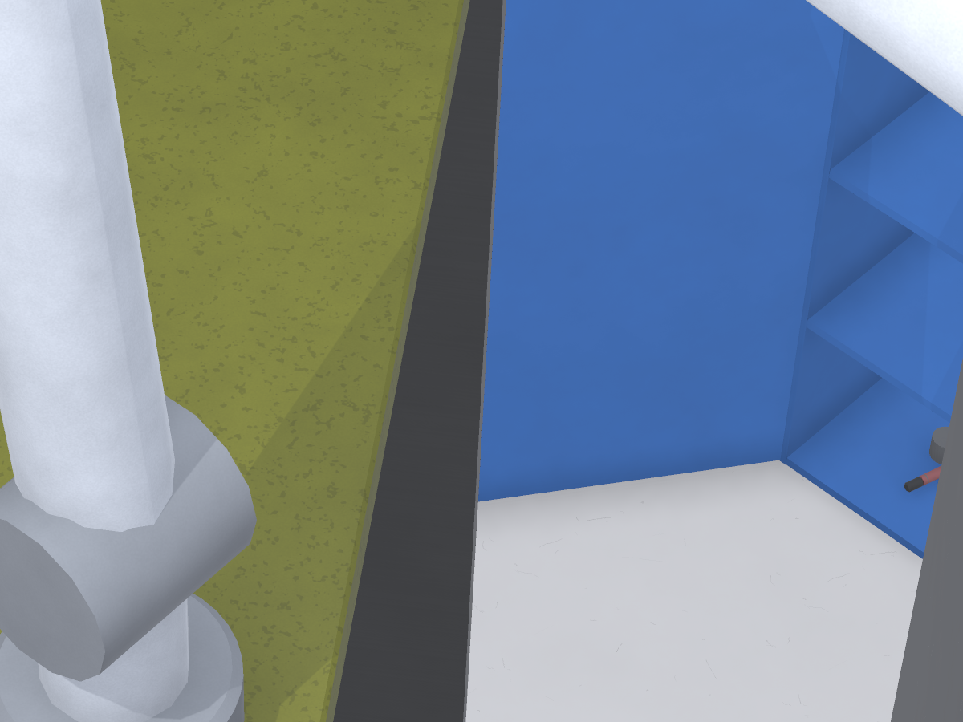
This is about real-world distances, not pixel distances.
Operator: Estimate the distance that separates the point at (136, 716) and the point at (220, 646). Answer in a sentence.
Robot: The point at (136, 716) and the point at (220, 646) sit about 0.05m from each other.
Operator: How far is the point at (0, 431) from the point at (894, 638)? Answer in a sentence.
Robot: The distance separating the point at (0, 431) and the point at (894, 638) is roughly 1.19m.
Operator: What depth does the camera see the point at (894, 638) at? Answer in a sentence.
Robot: The z-distance from the camera to the point at (894, 638) is 2.53m.
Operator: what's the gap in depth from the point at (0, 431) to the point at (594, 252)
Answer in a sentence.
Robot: Subtracting the depth of the point at (0, 431) from that of the point at (594, 252) gives 0.98m.
